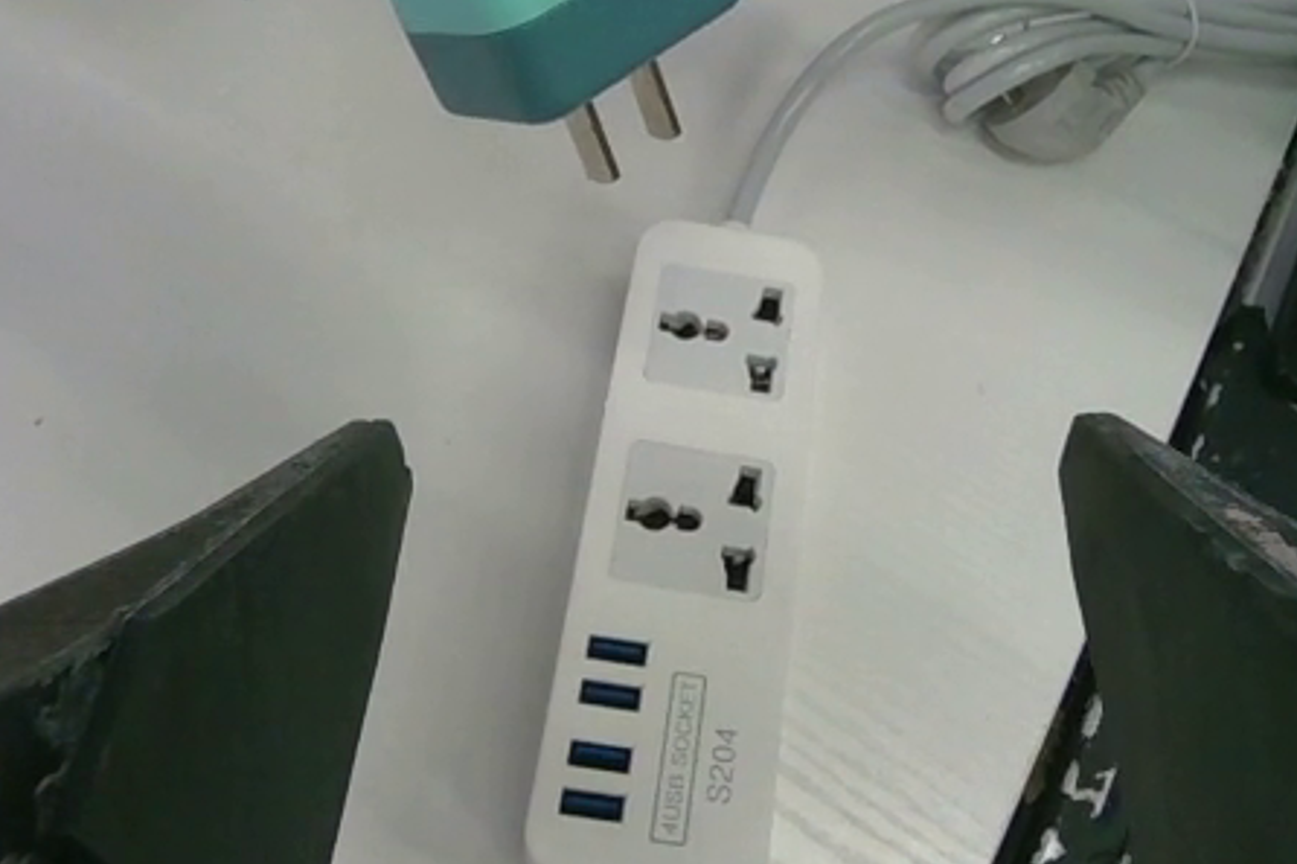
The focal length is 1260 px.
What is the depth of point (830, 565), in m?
0.31
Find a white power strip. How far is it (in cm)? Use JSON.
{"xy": [649, 821], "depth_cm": 24.7}
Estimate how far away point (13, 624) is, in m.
0.09
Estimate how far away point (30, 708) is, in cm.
7.1
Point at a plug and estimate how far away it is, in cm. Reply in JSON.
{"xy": [536, 21], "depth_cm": 14.8}
